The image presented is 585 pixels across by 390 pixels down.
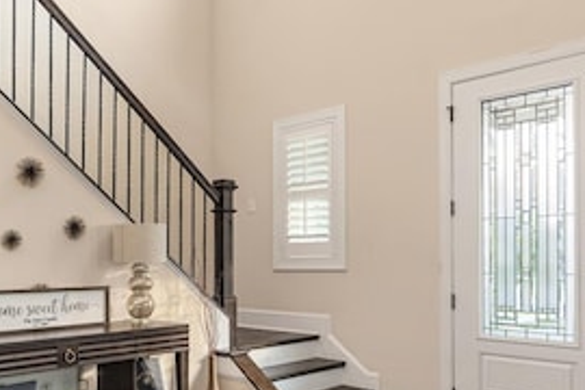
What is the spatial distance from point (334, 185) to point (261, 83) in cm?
128

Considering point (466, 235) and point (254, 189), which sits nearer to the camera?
point (466, 235)

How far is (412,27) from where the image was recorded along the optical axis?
4.98m

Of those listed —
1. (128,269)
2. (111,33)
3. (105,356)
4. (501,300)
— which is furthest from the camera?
(111,33)

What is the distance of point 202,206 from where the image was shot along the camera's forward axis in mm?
5791

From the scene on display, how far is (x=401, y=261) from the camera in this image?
16.0 ft

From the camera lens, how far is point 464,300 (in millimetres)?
4560

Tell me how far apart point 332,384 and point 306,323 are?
582mm

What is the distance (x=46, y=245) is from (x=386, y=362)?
2736 millimetres

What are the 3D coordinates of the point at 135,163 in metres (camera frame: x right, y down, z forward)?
(-1.37, -0.27, 5.39)

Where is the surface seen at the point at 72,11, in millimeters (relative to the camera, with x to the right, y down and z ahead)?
(-1830, -1506, 5168)

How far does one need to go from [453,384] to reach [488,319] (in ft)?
1.67

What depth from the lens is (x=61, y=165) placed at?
340 centimetres

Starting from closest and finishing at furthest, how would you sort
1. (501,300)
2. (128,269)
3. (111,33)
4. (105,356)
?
(105,356) < (128,269) < (501,300) < (111,33)

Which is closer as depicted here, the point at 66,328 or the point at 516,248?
the point at 66,328

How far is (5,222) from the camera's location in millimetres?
3114

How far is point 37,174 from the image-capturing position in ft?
10.7

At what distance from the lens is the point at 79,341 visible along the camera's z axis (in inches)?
118

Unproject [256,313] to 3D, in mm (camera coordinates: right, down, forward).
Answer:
(-342, 1069, 5682)

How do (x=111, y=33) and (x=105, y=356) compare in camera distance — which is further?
(x=111, y=33)

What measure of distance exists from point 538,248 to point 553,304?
355 millimetres

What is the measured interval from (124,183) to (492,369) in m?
3.11

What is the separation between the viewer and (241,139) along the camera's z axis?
6023 mm
